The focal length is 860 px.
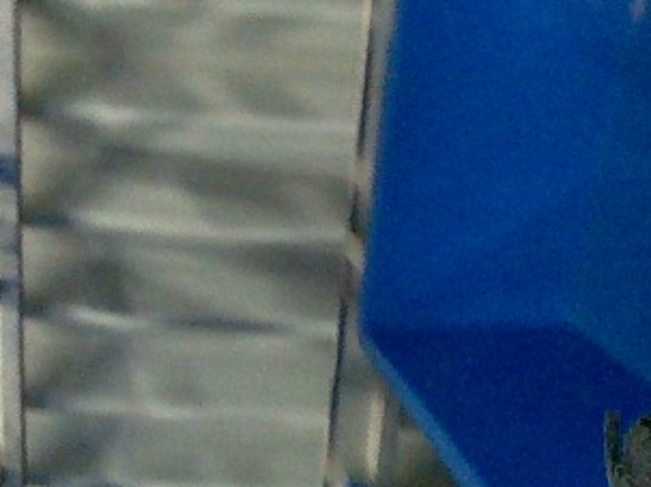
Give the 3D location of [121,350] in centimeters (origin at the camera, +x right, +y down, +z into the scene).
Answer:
(-25.1, 13.3, 103.3)

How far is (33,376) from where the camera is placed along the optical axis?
1.02m

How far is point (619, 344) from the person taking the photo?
0.57m

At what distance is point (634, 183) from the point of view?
56.6 cm

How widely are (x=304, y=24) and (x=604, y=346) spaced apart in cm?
52.3

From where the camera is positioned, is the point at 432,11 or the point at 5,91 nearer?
the point at 432,11

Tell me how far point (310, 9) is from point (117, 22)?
0.700ft

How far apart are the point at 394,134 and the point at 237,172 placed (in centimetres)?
46.2

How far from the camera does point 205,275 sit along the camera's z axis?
3.360 feet

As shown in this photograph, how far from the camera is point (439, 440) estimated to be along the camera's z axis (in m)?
0.47

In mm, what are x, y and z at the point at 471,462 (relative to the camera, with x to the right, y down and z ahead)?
(71, 109, 439)

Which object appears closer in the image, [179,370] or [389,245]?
[389,245]

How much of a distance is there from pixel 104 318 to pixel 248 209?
22.0cm

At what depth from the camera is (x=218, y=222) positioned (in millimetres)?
1006

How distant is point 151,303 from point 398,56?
0.58 m

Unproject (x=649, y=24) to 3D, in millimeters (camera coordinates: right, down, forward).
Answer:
(192, -132, 548)

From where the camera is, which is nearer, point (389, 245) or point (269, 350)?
point (389, 245)

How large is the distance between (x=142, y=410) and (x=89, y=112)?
0.38 m

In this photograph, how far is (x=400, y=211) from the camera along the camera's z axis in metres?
0.57

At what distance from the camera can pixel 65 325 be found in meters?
1.01

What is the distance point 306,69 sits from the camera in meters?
0.97
